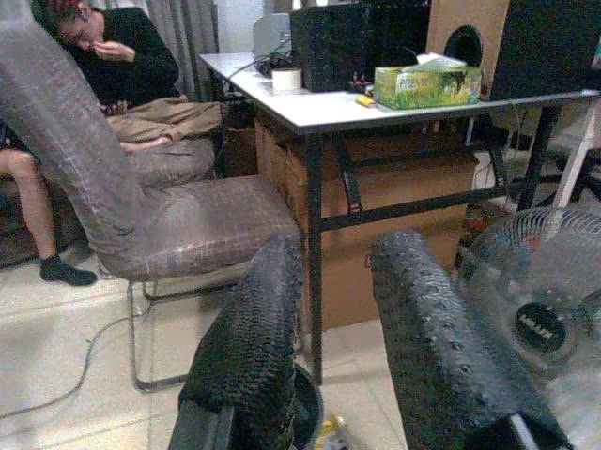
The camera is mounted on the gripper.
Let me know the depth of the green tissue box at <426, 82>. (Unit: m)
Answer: 0.720 m
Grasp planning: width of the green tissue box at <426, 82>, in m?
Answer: 0.084 m
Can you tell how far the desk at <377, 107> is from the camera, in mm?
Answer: 758 mm
